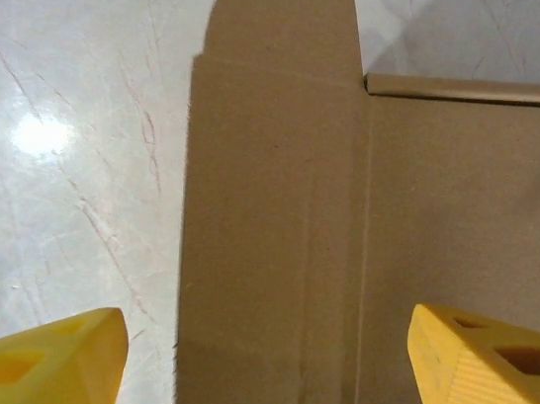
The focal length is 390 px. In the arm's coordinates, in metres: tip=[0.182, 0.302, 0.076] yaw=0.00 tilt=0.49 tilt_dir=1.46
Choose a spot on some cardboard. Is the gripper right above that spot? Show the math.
Cardboard: at (343, 206)
Spot straight below the gripper: (267, 329)
Offset right in the picture ≈ 0.020 m
Offset up in the picture ≈ 0.029 m
Picture right, in the arm's axes = (cos(yaw), sin(yaw)) = (cos(0.00), sin(0.00)) = (1.000, 0.000)
Picture up, in the arm's axes = (-sin(yaw), cos(yaw)) = (0.000, 1.000)
Move = offset right × picture right + offset up × picture up = 0.020 × (1.000, 0.000) + 0.029 × (0.000, 1.000) = (0.020, 0.029) m
Goal = tip + move = (0.182, 0.302) + (0.020, 0.029) = (0.202, 0.331) m
Distance to move = √(0.020² + 0.029²) = 0.035 m
Lined up (within 0.02 m)? 0.035 ≥ 0.02, so no
